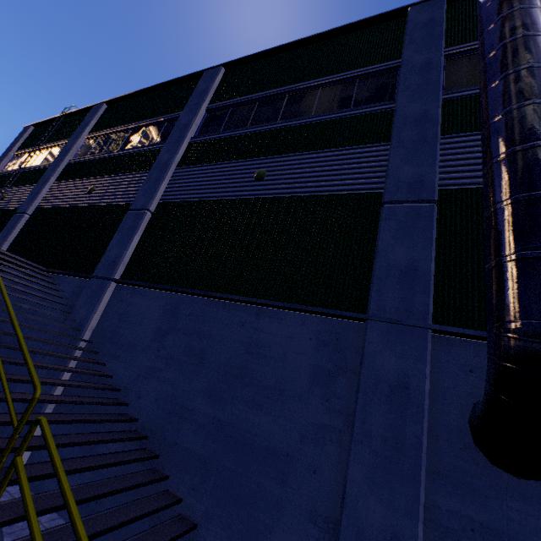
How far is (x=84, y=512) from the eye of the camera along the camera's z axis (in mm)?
5273

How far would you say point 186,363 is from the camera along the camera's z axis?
591 cm

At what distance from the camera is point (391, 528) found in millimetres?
3459

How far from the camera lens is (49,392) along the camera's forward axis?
6.75 m

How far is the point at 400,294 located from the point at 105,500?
6.79 meters

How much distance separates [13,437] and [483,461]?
596 cm

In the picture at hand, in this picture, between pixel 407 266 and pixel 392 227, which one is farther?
pixel 392 227

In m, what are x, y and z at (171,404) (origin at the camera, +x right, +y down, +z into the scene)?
(-2.06, 2.78, 5.61)

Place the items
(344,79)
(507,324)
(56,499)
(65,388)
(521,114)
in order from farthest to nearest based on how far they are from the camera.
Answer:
(344,79), (65,388), (521,114), (56,499), (507,324)

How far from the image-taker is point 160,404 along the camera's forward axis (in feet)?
18.7

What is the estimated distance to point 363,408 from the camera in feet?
13.6

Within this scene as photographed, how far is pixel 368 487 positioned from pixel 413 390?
1451mm

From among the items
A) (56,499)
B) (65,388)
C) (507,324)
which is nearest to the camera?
(507,324)

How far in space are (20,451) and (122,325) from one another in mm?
4169

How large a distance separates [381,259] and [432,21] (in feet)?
25.1

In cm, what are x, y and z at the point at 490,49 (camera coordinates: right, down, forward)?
(397, -399, 488)

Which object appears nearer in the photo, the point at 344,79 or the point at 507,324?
the point at 507,324

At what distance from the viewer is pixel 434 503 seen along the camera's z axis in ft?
11.7

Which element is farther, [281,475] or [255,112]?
[255,112]

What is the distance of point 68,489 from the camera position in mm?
2717

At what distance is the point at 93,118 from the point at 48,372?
1365 cm

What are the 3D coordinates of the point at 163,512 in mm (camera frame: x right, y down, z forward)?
(-1875, 4246, 4742)

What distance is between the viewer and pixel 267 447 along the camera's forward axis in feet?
15.1
